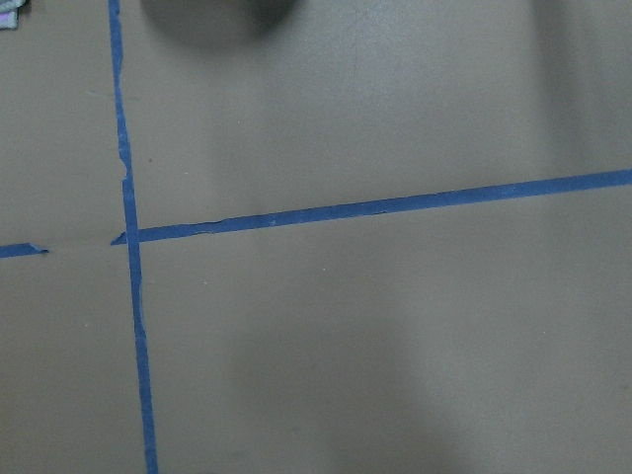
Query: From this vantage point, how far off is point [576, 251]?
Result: Depth: 12 inches.
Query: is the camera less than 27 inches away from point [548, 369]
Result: Yes
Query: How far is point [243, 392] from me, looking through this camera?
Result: Close to 13 inches.
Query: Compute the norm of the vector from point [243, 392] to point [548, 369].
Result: I get 8 inches.
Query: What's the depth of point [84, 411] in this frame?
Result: That's 14 inches.
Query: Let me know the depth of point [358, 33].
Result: The camera is 13 inches from point [358, 33].
